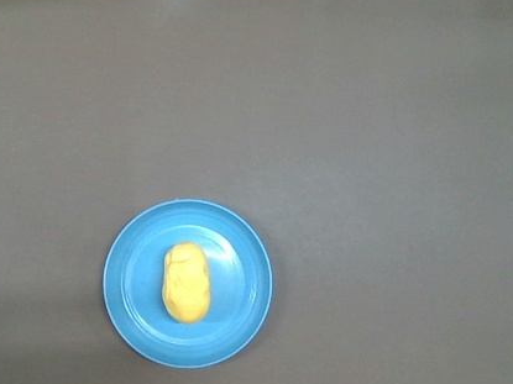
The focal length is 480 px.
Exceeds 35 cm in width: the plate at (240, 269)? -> No
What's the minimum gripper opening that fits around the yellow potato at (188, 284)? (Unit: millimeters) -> 51 mm
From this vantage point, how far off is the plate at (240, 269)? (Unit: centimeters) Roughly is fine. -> 57 cm
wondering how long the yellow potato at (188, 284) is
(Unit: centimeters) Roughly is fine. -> 9 cm
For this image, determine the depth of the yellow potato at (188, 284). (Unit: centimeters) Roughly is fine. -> 52 cm
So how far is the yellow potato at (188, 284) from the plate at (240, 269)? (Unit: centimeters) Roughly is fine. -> 8 cm
